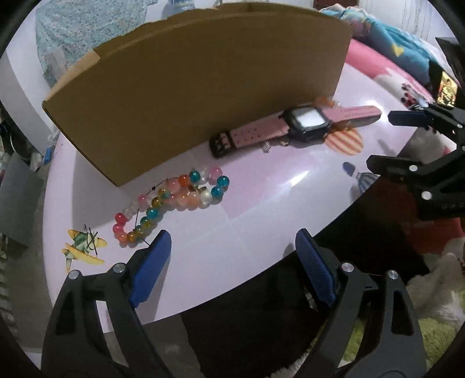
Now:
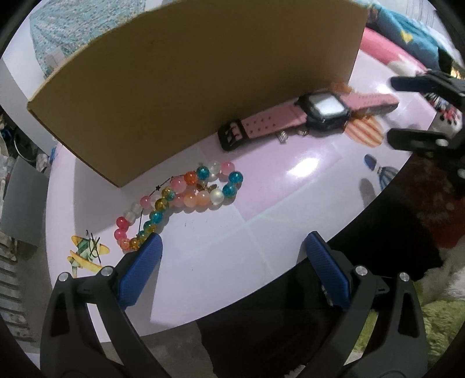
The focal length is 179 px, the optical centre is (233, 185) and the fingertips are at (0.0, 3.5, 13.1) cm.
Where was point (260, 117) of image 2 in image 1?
[247, 129]
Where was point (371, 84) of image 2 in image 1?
[355, 97]
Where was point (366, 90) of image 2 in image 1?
[349, 103]
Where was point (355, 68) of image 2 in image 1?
[339, 84]
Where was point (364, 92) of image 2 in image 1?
[346, 106]
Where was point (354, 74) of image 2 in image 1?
[339, 89]
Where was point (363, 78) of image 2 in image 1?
[348, 92]
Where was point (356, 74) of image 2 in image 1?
[341, 89]
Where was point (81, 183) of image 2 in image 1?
[80, 181]
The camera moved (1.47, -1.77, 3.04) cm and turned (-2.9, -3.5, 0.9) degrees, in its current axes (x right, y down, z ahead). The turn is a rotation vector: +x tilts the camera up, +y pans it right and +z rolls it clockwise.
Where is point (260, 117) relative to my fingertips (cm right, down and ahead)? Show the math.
In image 1: (247, 129)
Lens distortion: small
Corrected for the turn = (247, 129) rotated by (2.9, 3.5, -0.9) degrees = (257, 118)
Disparity in x = 257 - 260 = -3 px, too small to triangulate
Depth: about 12.8 cm
Right of the camera: about 2.0 cm
Down from the camera: about -5.1 cm
Offset = (right, down, depth) - fingertips = (2.0, -5.1, 12.8) - (0.0, 3.5, 13.1) = (2.0, -8.6, -0.3) cm
Would the fingertips close on that exact spot? no
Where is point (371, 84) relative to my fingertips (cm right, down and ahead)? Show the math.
In image 1: (355, 97)
Lens distortion: too large to triangulate
Depth: about 15.1 cm
Right of the camera: about 17.8 cm
Down from the camera: about -13.1 cm
Offset = (right, down, depth) - fingertips = (17.8, -13.1, 15.1) - (0.0, 3.5, 13.1) = (17.8, -16.6, 2.0) cm
Would the fingertips close on that exact spot? no
